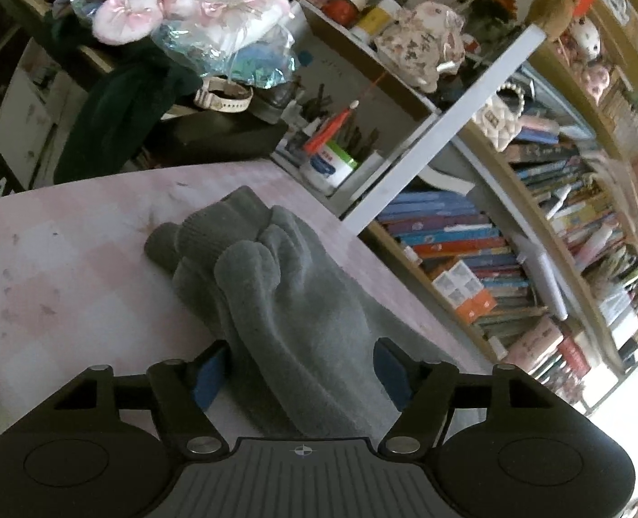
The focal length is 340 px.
<question>The pink checked table mat seen at (32, 277): less than 0.2 m from camera? Yes or no?</question>
<answer>yes</answer>
<question>The white post seen at (436, 132): less than 0.3 m from camera? Yes or no?</question>
<answer>no</answer>
<question>The point at (435, 145): less than 0.4 m from camera? Yes or no?</question>
<answer>no</answer>
<question>The point at (464, 220): less than 0.51 m from camera? Yes or no?</question>
<answer>no</answer>
<question>The point at (218, 65): less than 0.8 m from camera? Yes or no?</question>
<answer>yes</answer>
<question>The point at (393, 186): less than 1 m from camera? Yes or no?</question>
<answer>yes</answer>
<question>Which of the two, the point at (111, 80) or the point at (588, 299), is further from the camera?</question>
<answer>The point at (588, 299), it's more distant.</answer>
<question>Checking: how far is the point at (395, 132) from my camera right now?</question>
<answer>0.83 m or so.</answer>
